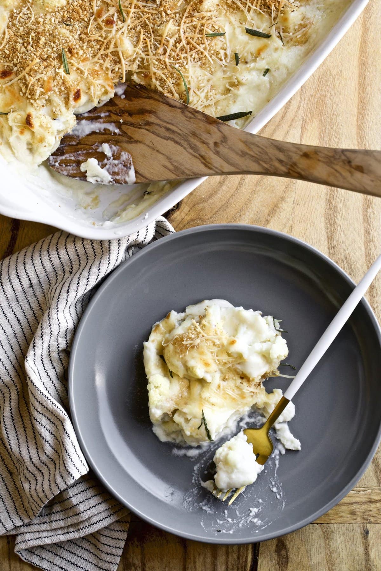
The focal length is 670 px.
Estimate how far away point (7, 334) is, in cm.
51.3
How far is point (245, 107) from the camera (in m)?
0.484
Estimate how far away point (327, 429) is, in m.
0.521
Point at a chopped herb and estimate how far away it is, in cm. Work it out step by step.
Pixel: (184, 82)
Opposite edges: (173, 65), (188, 104)
Apparent span = sqrt((188 - 173)^2 + (104 - 65)^2) = 42 px
Actual span ≈ 2.9 cm
Depth = focal length * actual span / apparent span = 670 * 2.9 / 42 = 46.3 cm
